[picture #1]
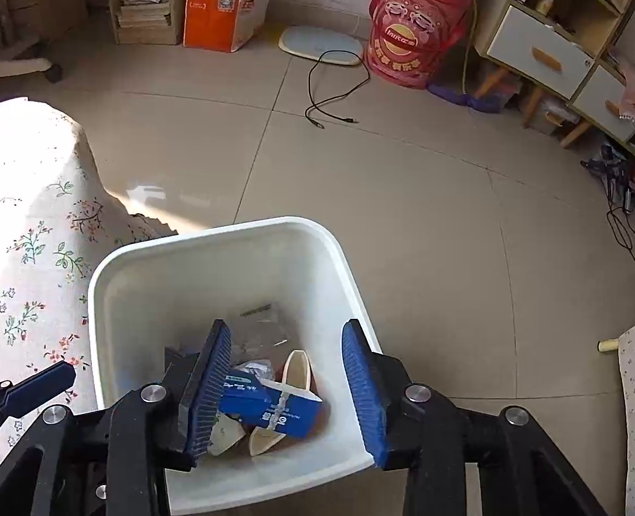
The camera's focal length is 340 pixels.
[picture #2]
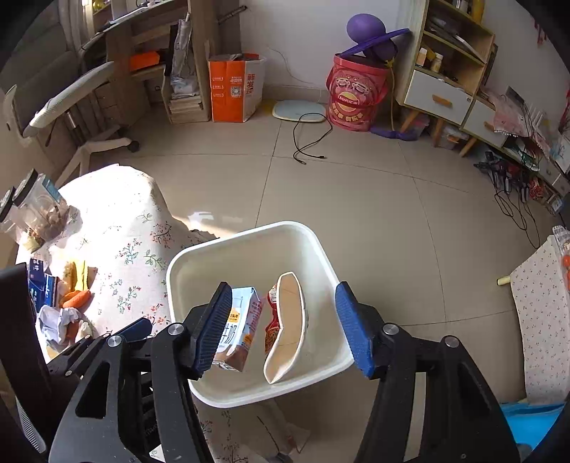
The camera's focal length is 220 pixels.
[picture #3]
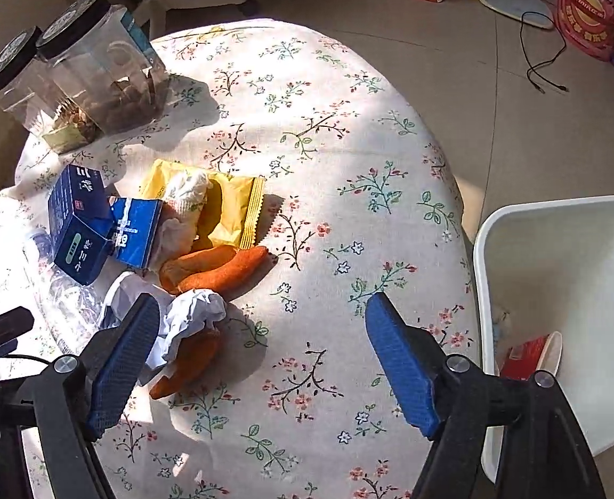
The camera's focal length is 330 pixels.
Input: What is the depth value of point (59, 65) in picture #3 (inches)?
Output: 8.8
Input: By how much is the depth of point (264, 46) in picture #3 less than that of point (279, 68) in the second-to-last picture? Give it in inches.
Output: 24.1
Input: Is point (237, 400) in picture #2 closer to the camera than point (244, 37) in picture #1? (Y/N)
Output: Y
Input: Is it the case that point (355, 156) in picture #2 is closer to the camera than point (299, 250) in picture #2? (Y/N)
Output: N
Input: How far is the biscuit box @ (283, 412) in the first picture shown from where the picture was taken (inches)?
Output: 13.4
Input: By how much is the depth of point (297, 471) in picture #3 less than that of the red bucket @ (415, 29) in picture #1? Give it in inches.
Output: 22.5
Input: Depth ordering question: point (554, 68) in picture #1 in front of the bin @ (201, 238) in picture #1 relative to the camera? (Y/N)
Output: N
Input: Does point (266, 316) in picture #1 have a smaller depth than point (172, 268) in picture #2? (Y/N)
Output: N
